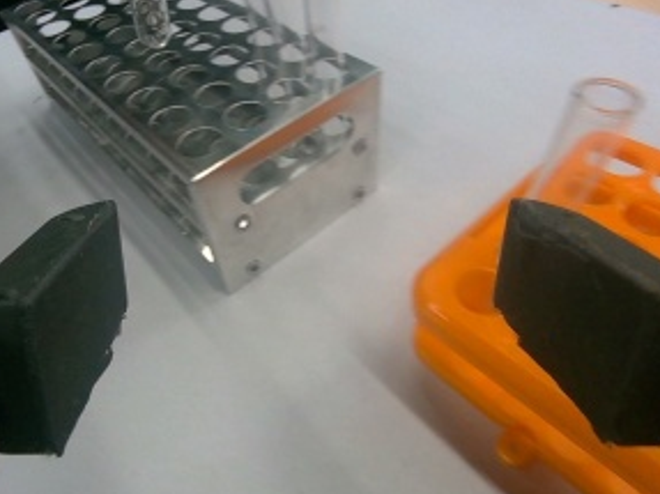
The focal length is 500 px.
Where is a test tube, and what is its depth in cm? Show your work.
Position in the image: (603, 111)
Edges: (556, 131), (613, 156)
Size in the image = √((613 − 556)² + (156 − 131)²) = 62 px
Actual size ≈ 1.6 cm
Distance = focal length × actual size / size in the image = 500 × 1.6 / 62 = 12.9 cm
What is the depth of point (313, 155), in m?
0.23
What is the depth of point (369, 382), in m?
0.20
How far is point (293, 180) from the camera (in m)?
0.22
